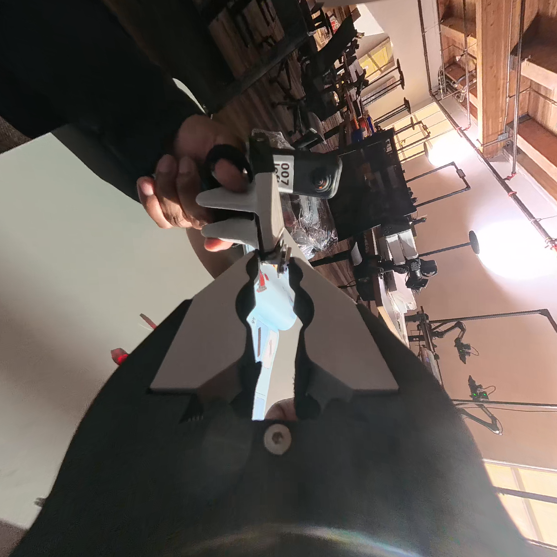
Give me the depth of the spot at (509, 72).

It's 387.9 centimetres away.

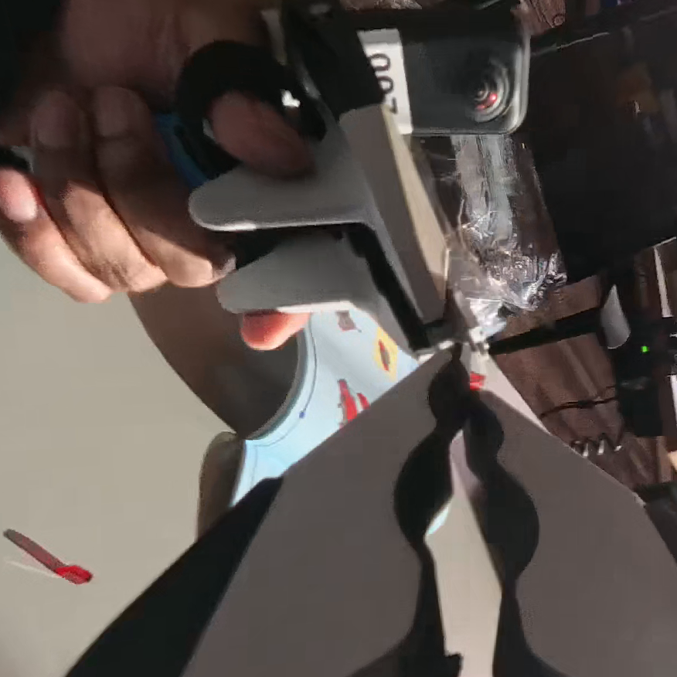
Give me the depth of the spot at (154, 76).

It's 23.0 centimetres away.

